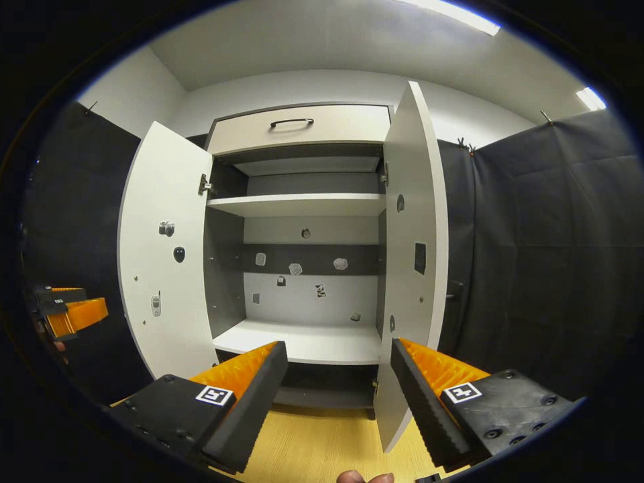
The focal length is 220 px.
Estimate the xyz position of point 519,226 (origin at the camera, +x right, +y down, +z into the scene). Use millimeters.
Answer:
(924, -91, 696)

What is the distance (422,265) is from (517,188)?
3.271 feet

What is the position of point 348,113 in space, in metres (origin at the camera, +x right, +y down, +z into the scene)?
(0.068, -0.418, 0.513)

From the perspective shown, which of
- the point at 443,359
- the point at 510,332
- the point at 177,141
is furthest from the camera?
the point at 510,332

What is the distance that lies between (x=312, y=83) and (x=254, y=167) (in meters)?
1.15

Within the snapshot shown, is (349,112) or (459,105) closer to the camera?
(349,112)

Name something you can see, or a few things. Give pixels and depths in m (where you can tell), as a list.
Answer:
- wooden floor (310, 443)
- shoe cabinet (302, 267): 0.822 m

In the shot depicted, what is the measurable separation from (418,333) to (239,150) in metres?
0.62

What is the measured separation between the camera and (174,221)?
0.42 m

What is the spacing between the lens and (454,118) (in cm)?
110.6

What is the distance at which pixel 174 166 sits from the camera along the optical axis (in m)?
0.41

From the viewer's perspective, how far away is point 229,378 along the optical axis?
0.09 m

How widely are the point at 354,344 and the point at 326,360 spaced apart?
0.14 m

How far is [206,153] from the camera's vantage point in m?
0.50

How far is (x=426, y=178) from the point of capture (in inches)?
9.31

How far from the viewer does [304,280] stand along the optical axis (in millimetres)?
818

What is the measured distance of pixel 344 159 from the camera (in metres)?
0.65

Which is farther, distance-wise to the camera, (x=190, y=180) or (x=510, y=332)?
(x=510, y=332)
